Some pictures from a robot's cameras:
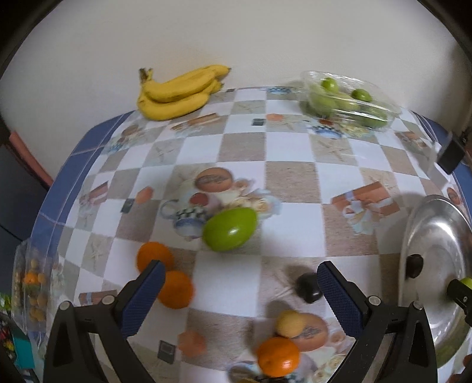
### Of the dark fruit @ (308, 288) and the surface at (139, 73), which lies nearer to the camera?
the dark fruit @ (308, 288)

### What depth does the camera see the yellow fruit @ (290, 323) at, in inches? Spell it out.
four inches

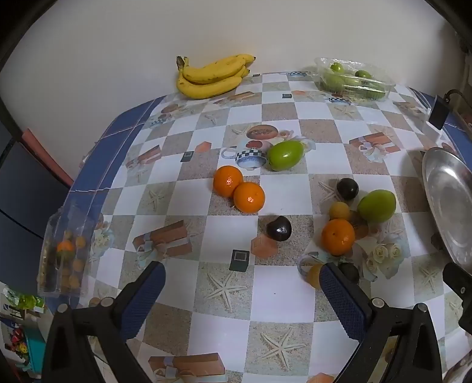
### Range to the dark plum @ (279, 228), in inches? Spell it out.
seven inches

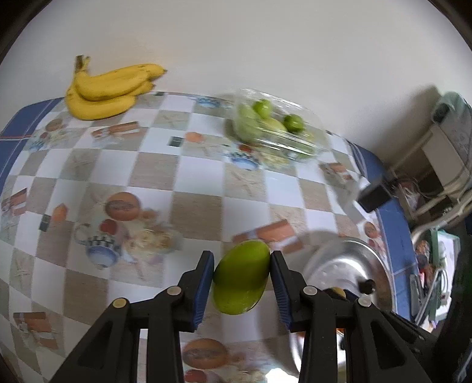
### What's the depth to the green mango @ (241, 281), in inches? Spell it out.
four inches

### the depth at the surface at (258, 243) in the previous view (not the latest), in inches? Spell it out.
eight inches

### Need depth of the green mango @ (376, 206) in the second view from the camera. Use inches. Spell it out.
six inches

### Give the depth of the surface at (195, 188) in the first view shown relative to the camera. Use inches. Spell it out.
nine inches

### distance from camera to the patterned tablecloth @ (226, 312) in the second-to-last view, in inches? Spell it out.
six inches

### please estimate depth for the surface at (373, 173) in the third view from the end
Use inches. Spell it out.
eight inches

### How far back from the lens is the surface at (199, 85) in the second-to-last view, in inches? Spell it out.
sixteen inches

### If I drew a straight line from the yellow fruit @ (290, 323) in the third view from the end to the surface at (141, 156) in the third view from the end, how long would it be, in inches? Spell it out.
thirteen inches

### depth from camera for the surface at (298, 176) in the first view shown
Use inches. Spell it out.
eight inches

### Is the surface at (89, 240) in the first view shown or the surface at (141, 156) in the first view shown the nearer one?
the surface at (89, 240) in the first view shown

